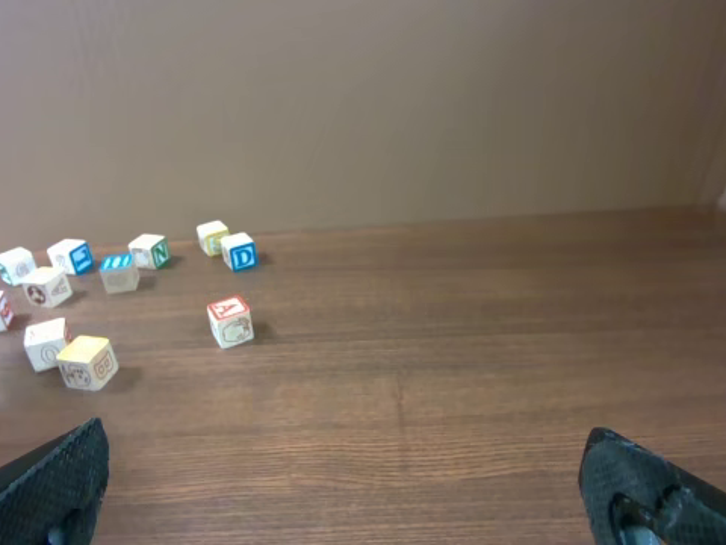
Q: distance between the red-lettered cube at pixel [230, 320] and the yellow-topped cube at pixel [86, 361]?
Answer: Looks like 11.3 cm.
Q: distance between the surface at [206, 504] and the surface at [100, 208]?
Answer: Looks like 44.5 cm.
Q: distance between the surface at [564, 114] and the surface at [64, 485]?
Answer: Looks like 63.6 cm.
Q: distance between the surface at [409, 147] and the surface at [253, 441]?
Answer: Looks like 39.9 cm.
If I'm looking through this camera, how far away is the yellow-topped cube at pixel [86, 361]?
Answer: Somewhere near 36.5 cm.
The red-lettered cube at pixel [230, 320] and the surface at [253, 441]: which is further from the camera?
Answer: The red-lettered cube at pixel [230, 320].
